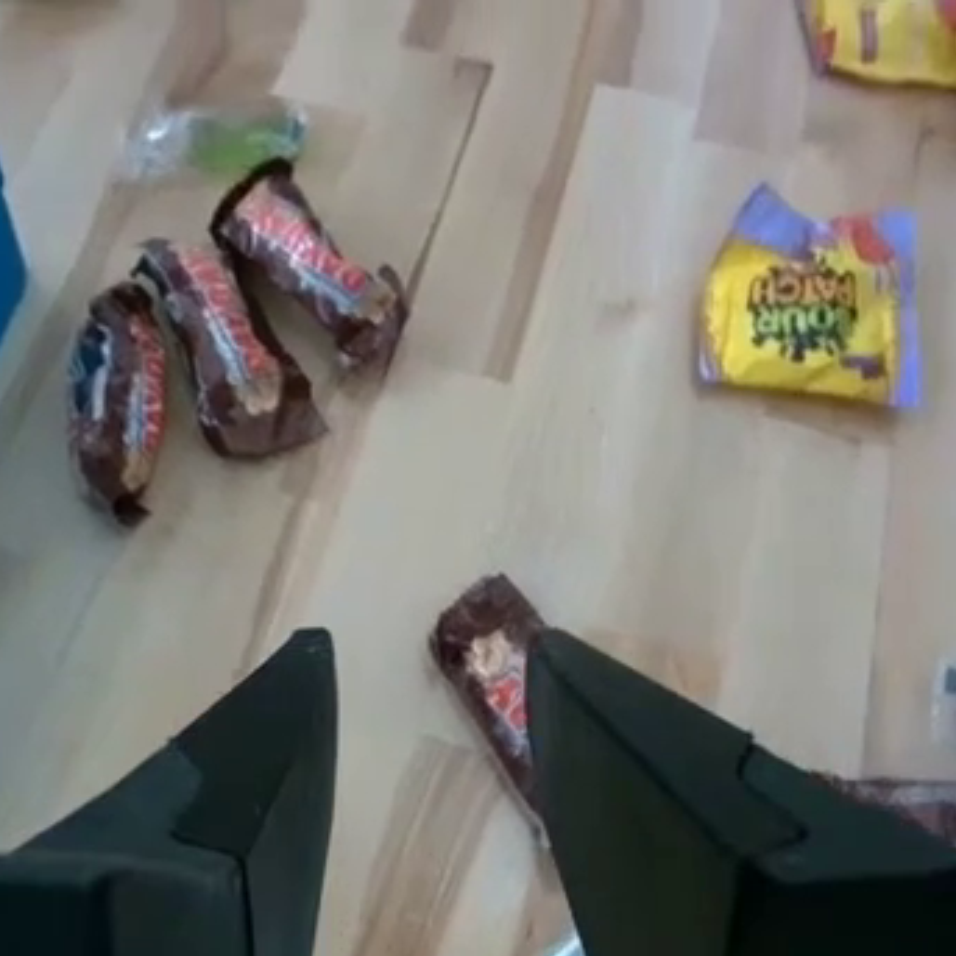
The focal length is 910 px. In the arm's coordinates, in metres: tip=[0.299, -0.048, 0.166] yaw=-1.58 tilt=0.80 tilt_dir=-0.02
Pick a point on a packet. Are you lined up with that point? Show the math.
Packet: at (809, 316)
Going straight down, the gripper lands at: (384, 832)
Gap right in the picture ~ 0.148 m
Gap up in the picture ~ 0.164 m
Picture right, in the arm's axes = (cos(yaw), sin(yaw)) = (cos(-1.58), sin(-1.58)) = (-0.009, -1.000)
Picture up, in the arm's axes = (-sin(yaw), cos(yaw)) = (1.000, -0.009)
Move = gap right * picture right + gap up * picture up = 0.148 * (-0.009, -1.000) + 0.164 * (1.000, -0.009) = (0.163, -0.149) m
Goal = tip + move = (0.299, -0.048) + (0.163, -0.149) = (0.462, -0.197) m
Length of the move = sqrt(0.163**2 + (-0.149)**2) = 0.221 m
Lined up (within 0.02 m)? 0.221 >= 0.02, so no
